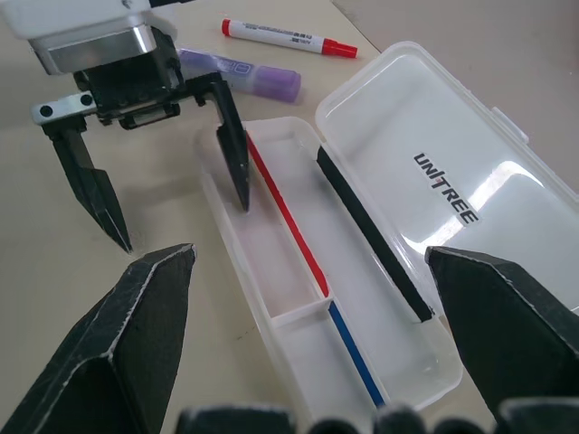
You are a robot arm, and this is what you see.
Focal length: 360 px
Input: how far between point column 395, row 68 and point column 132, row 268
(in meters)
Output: 0.209 m
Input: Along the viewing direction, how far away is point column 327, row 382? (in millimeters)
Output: 181 mm
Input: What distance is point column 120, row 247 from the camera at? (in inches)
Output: 8.4 in
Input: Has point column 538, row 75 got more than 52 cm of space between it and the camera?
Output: no
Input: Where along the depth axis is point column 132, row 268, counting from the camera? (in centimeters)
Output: 7.7 cm
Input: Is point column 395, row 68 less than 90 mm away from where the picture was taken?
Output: no
